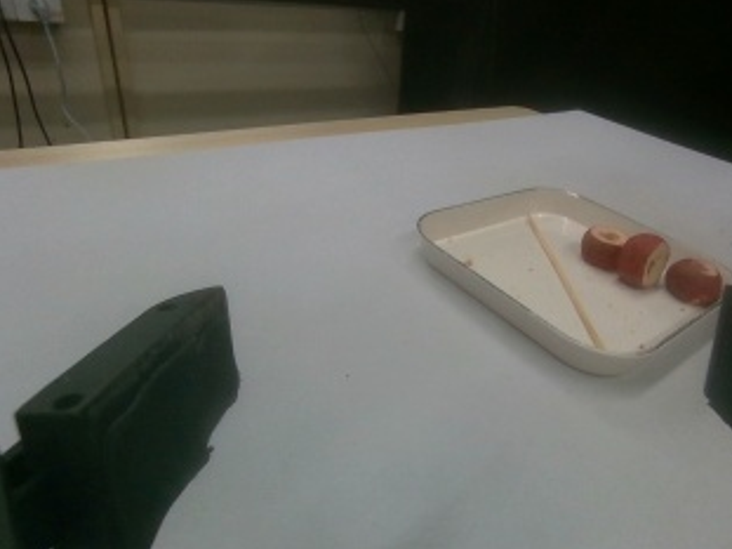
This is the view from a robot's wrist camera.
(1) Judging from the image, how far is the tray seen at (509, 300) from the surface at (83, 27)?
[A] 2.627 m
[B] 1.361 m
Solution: B
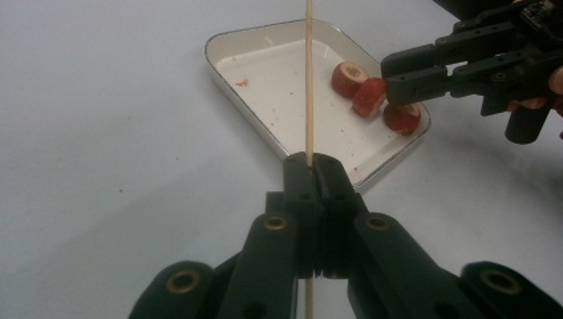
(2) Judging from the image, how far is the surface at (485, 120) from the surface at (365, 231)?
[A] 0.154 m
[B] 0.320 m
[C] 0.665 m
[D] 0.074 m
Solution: B
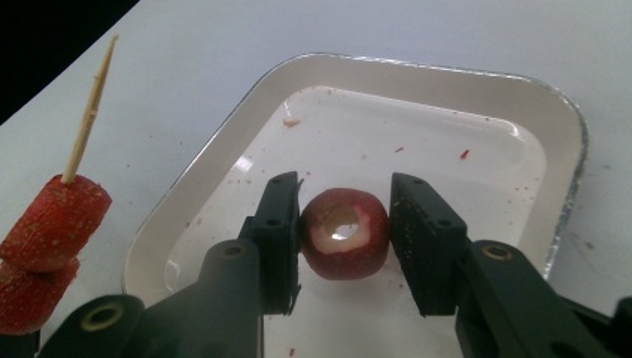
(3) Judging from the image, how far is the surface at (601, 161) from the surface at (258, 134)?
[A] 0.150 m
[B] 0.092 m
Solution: A
